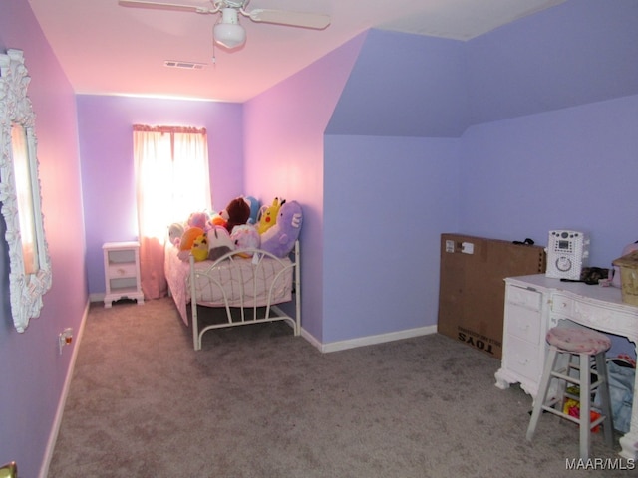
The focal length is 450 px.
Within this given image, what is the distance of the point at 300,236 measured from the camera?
3803 millimetres

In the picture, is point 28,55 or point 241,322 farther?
point 241,322

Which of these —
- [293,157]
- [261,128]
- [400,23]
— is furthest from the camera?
[261,128]

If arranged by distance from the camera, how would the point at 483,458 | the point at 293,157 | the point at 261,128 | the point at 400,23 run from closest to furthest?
1. the point at 483,458
2. the point at 400,23
3. the point at 293,157
4. the point at 261,128

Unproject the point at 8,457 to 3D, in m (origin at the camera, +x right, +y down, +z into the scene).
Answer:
(-1.07, 0.75, 1.53)

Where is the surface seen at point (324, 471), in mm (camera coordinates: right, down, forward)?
(26, 1097, 2098)

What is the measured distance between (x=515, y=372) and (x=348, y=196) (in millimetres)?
1659

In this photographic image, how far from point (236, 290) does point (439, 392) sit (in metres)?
1.73

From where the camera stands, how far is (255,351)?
11.4 feet

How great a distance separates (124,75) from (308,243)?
2173 mm

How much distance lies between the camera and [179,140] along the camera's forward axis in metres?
5.08

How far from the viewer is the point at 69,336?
9.43ft

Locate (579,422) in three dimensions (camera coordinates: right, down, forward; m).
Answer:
(1.28, 0.90, 2.19)

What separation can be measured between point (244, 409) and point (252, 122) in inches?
131

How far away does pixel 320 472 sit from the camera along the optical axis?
209 cm

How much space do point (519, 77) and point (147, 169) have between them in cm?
382

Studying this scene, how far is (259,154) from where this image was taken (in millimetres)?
4840

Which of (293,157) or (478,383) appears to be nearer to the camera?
(478,383)

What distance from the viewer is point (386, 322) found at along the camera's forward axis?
3686mm

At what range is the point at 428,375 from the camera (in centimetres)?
306

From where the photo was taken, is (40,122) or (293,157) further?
(293,157)

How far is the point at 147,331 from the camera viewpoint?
3957 mm

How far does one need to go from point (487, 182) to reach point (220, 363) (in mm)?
2489
